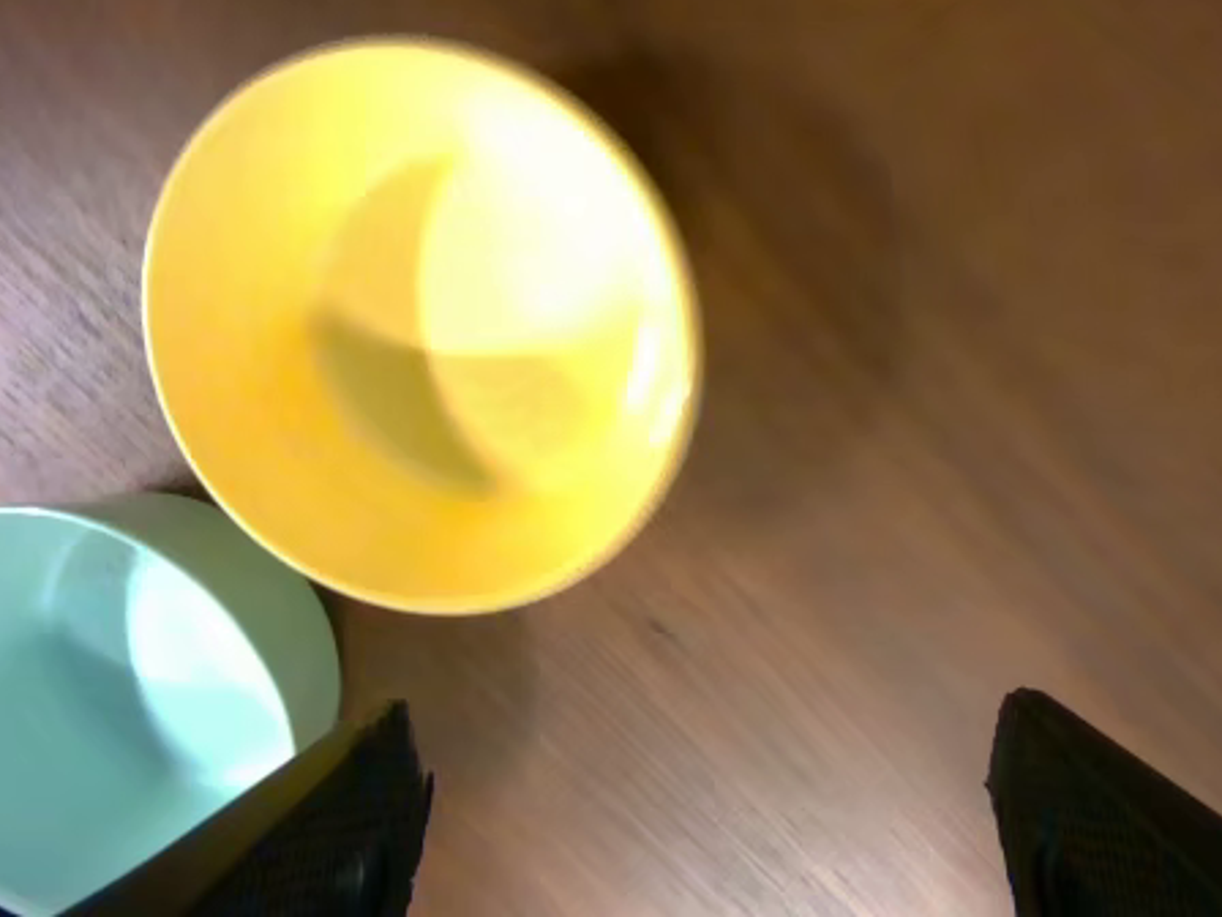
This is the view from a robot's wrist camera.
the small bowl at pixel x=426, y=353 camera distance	23.5 cm.
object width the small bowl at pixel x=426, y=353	12.1 cm.
